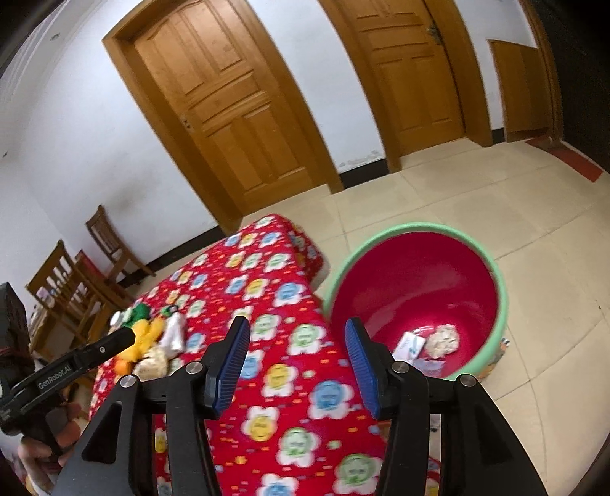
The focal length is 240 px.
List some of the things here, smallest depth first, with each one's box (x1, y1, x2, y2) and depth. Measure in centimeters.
green plastic item: [323, 222, 508, 380], 14.9 cm
cream crumpled item: [133, 346, 168, 382], 26.4 cm
cream crumpled item: [159, 313, 186, 360], 29.1 cm
orange fruit: [114, 359, 133, 376], 29.5 cm
red plastic basin: [325, 223, 506, 377], 35.5 cm
cream crumpled item: [424, 324, 459, 359], 35.9 cm
green plastic item: [159, 305, 179, 318], 37.2 cm
green plastic item: [123, 303, 151, 328], 40.8 cm
wooden door: [135, 0, 326, 214], 118.5 cm
wooden chair: [86, 205, 156, 282], 158.4 cm

